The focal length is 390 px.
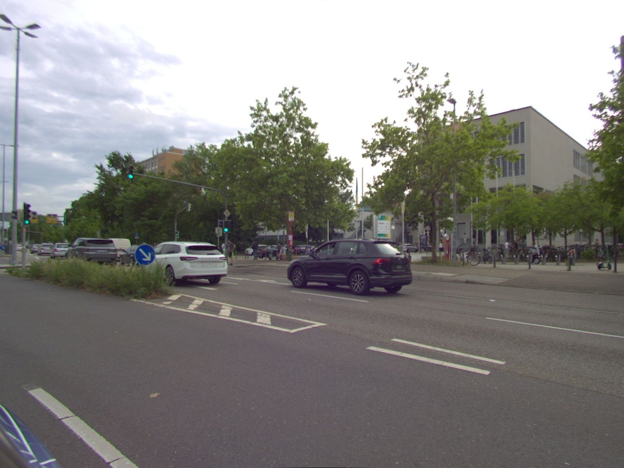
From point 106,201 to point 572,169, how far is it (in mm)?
83480

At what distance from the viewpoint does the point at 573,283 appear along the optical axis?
42.6 feet

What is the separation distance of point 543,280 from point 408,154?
1198cm

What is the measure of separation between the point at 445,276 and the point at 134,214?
6210 cm

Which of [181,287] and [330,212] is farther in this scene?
[330,212]

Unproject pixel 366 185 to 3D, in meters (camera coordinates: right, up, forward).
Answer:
(3.41, 2.95, 24.30)

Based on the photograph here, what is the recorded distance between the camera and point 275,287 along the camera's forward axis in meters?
12.9

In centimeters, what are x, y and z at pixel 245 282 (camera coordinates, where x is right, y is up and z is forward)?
(-256, -181, 1519)

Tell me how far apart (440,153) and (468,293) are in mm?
9625

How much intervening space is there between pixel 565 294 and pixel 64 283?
1564 cm

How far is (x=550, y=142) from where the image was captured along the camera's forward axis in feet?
186

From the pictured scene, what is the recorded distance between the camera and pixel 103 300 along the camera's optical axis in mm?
10313

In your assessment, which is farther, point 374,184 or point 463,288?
point 374,184

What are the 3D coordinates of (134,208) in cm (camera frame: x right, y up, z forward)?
(-2973, 414, 6650)

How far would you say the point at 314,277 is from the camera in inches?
492

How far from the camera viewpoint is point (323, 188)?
99.2ft

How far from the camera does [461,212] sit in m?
21.9

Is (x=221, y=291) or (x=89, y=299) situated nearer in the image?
(x=89, y=299)

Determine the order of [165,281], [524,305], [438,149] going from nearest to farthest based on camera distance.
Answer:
[524,305], [165,281], [438,149]

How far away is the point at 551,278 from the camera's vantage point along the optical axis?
1451cm

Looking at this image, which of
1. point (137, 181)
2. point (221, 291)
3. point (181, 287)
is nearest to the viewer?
point (221, 291)

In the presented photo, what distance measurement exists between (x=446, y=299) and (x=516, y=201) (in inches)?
916

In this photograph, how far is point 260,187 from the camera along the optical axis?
94.6 ft
